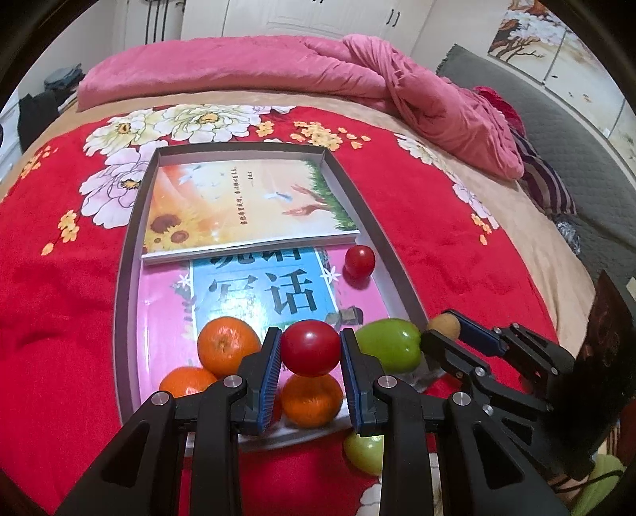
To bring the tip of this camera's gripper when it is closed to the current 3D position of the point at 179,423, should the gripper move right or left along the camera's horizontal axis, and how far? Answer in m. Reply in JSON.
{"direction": "left", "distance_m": 0.045}

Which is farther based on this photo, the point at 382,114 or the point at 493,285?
the point at 382,114

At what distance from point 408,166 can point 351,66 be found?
0.466 meters

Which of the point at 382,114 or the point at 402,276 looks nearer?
the point at 402,276

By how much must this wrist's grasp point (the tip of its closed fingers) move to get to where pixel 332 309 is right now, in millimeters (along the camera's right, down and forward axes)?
(16, -3, 69)

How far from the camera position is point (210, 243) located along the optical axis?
0.190 m

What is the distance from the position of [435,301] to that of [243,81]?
62.2 cm

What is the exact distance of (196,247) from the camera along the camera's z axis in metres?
0.184

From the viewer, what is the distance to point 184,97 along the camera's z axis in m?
0.399

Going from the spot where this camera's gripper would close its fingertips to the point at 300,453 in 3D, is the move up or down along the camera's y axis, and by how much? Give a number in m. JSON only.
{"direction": "down", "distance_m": 0.089}

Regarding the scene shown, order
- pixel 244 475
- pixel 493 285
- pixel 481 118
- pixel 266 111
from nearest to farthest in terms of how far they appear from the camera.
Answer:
1. pixel 244 475
2. pixel 493 285
3. pixel 266 111
4. pixel 481 118

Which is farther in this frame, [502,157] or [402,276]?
[502,157]

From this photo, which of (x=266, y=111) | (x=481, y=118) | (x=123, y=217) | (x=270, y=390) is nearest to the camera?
(x=270, y=390)

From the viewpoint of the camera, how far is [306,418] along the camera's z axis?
12.3 cm

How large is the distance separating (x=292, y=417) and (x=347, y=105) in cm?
69.3

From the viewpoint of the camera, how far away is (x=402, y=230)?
0.911ft

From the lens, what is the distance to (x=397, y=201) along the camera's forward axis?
307 millimetres

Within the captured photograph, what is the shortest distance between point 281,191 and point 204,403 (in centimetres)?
23.1

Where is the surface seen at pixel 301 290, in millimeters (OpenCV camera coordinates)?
(-10, 15, 202)

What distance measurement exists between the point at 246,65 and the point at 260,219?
524 mm

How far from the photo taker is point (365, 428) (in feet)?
0.217

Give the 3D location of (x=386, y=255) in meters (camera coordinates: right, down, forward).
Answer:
(0.070, -0.015, 0.225)

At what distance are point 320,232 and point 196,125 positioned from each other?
0.937 ft

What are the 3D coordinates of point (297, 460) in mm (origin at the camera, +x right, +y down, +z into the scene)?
(-10, 128, 130)

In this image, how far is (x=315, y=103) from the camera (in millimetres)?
499

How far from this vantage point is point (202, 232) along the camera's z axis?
196mm

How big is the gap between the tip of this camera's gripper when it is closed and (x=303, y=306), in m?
0.064
